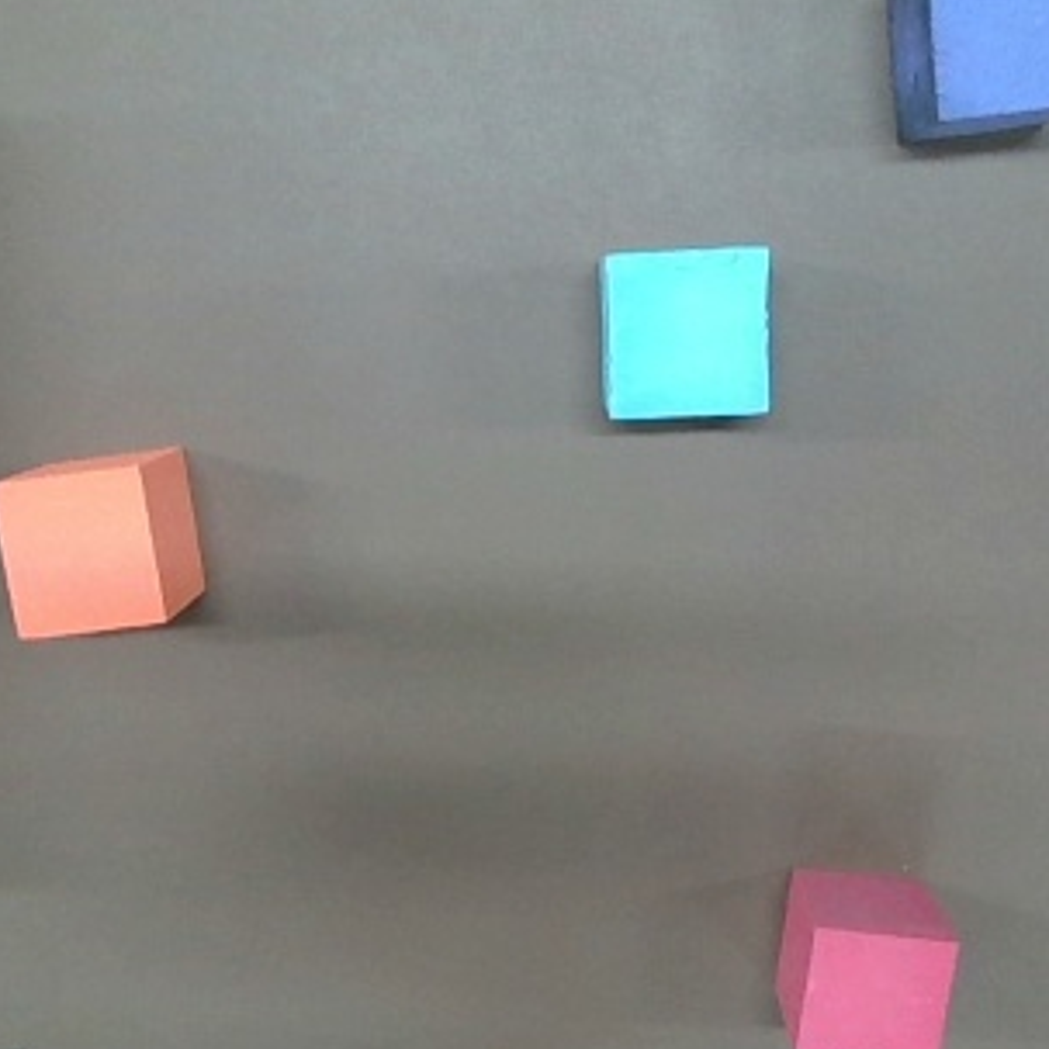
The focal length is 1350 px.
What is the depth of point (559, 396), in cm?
55.3
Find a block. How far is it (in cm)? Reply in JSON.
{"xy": [98, 531], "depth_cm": 51.1}
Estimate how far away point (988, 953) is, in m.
0.60
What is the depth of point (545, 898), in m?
0.60
